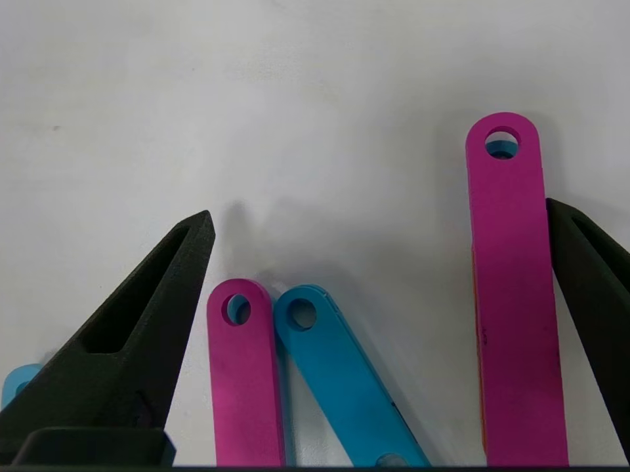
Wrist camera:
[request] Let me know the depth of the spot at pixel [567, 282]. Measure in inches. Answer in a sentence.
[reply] In camera coordinates, the spot at pixel [567, 282] has a depth of 4 in.
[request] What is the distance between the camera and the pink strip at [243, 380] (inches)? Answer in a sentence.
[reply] In this image, the depth of the pink strip at [243, 380] is roughly 5 in.
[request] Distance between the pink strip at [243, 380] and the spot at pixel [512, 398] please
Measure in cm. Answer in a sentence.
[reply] The pink strip at [243, 380] and the spot at pixel [512, 398] are 7 cm apart.
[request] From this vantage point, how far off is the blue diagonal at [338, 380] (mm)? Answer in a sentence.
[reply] From the lens, the blue diagonal at [338, 380] is about 114 mm away.
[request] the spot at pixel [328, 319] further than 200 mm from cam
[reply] no
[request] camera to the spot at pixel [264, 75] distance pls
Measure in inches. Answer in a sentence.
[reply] The spot at pixel [264, 75] appears at a camera distance of 5 in.
